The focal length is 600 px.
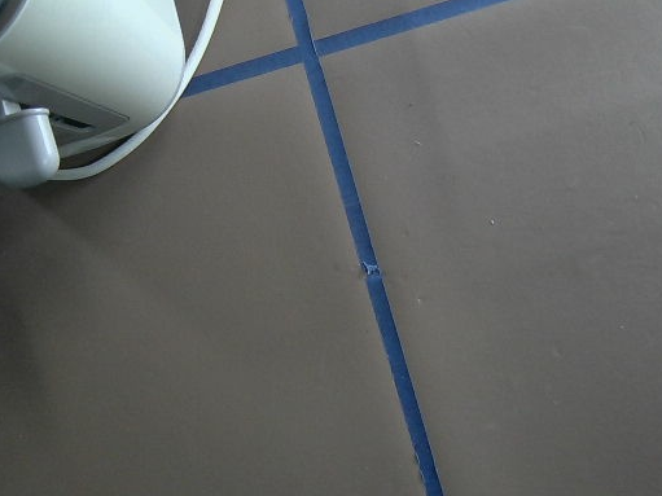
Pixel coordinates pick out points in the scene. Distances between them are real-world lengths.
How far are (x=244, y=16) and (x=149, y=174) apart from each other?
10.8cm

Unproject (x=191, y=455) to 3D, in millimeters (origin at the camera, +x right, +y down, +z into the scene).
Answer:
(-85, 126, 368)

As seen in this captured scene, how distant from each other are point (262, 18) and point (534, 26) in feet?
0.517

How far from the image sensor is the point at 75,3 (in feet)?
0.710

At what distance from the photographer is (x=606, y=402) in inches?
13.87

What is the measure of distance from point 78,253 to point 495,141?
256 mm

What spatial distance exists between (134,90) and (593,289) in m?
0.274

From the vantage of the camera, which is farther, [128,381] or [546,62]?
[128,381]

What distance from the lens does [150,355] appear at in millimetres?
367

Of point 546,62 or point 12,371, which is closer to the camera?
point 546,62

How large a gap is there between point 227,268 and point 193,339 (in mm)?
48

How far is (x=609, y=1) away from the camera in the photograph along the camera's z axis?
342 mm

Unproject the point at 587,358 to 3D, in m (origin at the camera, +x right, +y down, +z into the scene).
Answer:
(0.152, 0.065, 0.352)

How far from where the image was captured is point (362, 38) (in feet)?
1.151

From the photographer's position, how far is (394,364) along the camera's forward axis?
0.359 meters

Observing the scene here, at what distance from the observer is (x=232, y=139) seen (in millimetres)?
358

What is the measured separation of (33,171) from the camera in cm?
22.6

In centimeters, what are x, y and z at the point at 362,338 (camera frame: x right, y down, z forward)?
(1.9, 5.4, 35.9)

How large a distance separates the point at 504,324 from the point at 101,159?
0.256m

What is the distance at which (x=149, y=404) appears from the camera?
0.368 m
